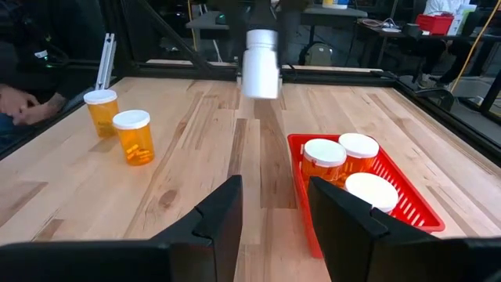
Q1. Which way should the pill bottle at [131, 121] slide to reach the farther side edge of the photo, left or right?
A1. right

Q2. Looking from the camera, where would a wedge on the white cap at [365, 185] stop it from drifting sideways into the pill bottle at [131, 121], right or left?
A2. left

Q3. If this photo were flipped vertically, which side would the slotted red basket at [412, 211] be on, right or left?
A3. right

